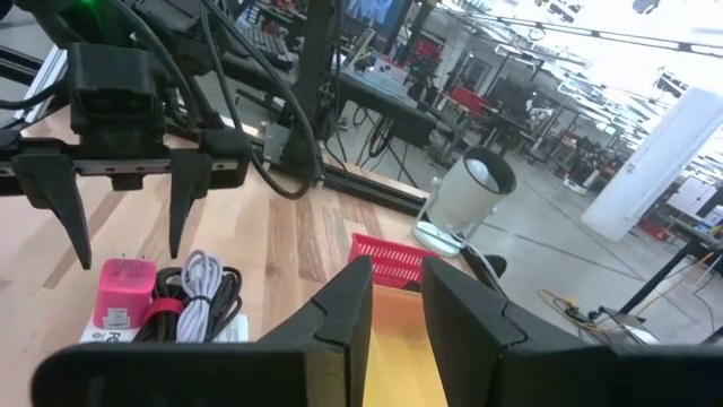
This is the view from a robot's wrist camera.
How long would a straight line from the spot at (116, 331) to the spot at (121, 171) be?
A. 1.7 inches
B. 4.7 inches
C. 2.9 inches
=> B
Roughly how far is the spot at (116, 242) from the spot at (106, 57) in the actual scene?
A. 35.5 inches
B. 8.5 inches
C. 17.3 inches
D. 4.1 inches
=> B
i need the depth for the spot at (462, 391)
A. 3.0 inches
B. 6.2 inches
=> A
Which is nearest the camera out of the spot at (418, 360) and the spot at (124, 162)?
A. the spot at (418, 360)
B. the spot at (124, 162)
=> B
